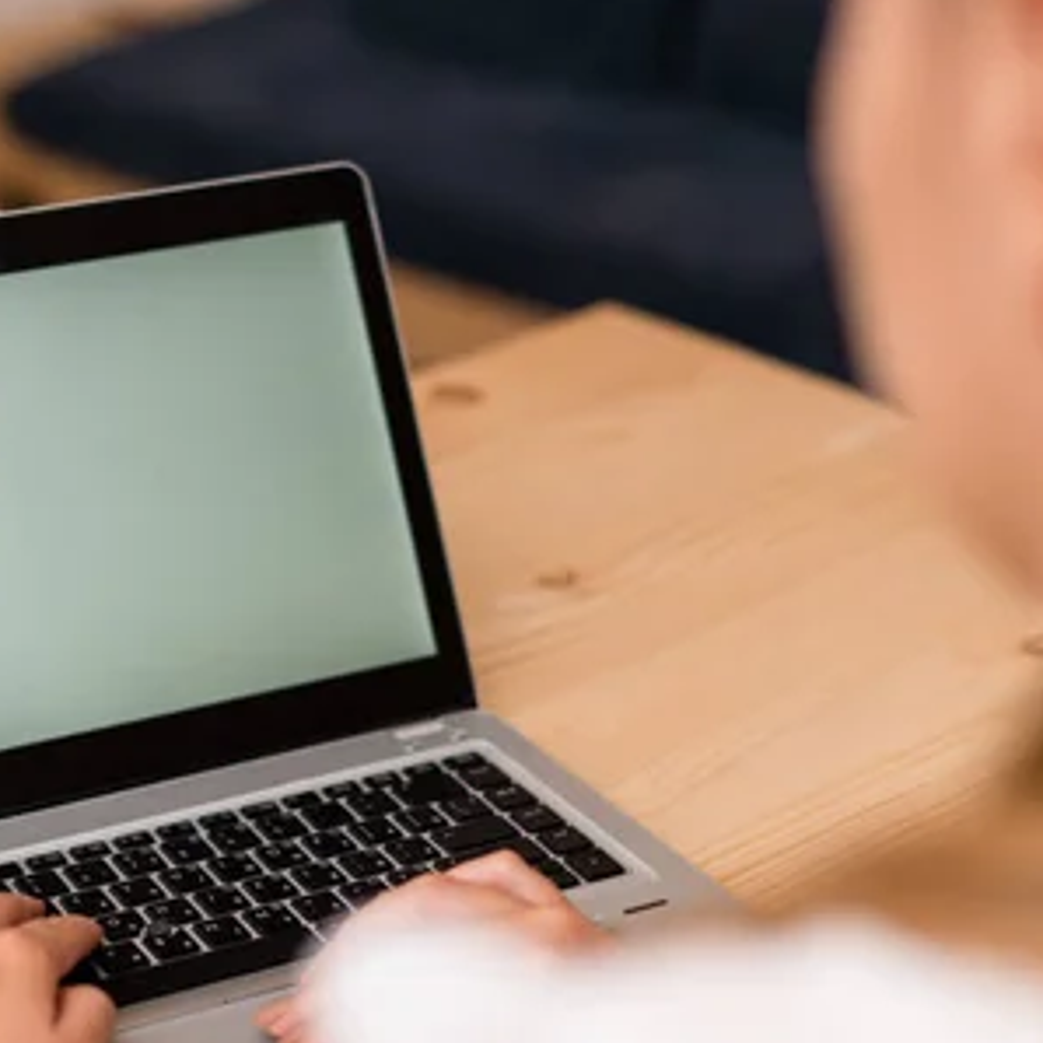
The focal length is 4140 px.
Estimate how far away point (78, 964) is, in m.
1.359
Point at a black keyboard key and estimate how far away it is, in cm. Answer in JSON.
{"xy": [211, 967], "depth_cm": 136.7}
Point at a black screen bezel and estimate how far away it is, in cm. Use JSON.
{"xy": [36, 761], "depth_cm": 147.0}
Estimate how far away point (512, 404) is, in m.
1.833
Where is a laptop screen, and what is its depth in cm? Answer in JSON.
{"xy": [1, 512], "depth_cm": 148.4}
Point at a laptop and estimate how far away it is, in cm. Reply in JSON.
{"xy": [40, 617], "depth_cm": 148.4}
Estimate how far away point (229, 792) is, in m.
1.471
